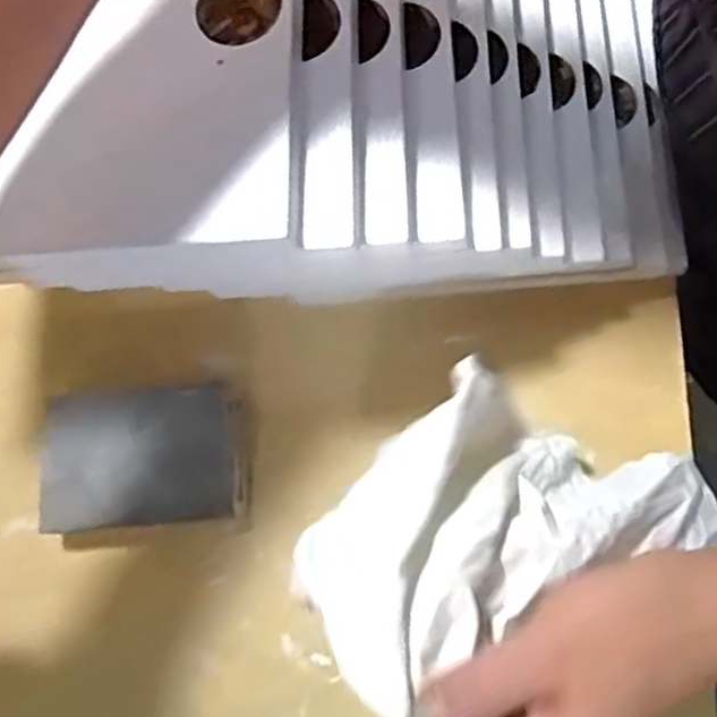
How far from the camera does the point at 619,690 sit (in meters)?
0.285

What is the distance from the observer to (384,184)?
329 millimetres

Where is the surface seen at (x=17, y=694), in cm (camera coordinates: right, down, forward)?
(-16.7, 16.4, 46.8)

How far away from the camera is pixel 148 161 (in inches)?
12.87

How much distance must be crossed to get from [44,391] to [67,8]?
10.90 inches

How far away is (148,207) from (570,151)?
0.200m

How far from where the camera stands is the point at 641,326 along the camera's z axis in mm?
428

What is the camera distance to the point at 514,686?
305mm

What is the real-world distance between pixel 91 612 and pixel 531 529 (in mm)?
240

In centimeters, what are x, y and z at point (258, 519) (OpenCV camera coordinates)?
(-4.8, 7.8, 44.8)

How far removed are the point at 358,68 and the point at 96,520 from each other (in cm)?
26.1

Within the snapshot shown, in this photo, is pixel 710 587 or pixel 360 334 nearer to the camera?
pixel 710 587

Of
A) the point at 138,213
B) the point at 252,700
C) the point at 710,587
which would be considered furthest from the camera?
the point at 252,700

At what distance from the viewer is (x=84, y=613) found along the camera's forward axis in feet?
1.532

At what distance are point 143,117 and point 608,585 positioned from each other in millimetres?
248

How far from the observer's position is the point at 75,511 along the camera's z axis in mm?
447

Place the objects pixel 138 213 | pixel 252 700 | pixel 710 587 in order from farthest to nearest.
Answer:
pixel 252 700, pixel 138 213, pixel 710 587

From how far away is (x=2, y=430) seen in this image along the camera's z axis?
48.3cm

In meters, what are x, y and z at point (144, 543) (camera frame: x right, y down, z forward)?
(-0.107, 0.091, 0.462)

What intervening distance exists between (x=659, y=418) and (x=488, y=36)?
21.0cm

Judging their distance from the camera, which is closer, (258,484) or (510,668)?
(510,668)

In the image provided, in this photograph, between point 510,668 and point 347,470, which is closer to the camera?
point 510,668

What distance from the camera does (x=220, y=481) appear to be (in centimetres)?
44.1
